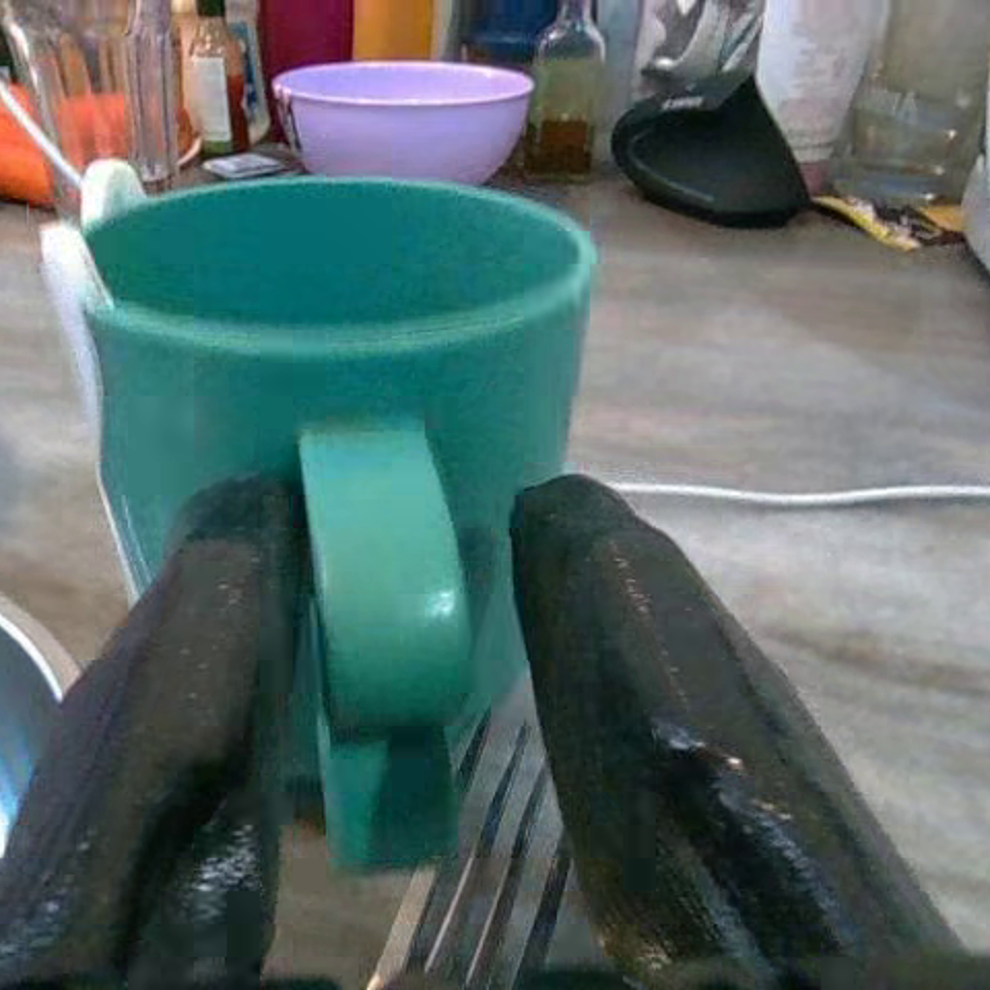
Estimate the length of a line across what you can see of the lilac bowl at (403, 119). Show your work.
Real size ≈ 12.6 cm
Endpoints: (281, 112), (522, 126)
Size in the image = √((522 - 281)² + (126 - 112)²) = 241 px
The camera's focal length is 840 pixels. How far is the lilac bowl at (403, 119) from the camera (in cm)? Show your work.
Distance from the camera = focal length × real size / size in the image = 840 × 12.6 / 241 = 43.9 cm
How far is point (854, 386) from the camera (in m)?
0.289
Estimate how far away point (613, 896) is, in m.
0.068
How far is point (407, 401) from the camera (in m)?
0.100
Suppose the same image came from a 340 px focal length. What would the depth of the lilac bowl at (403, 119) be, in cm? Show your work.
Distance from the camera = focal length × real size / size in the image = 340 × 12.6 / 241 = 17.8 cm
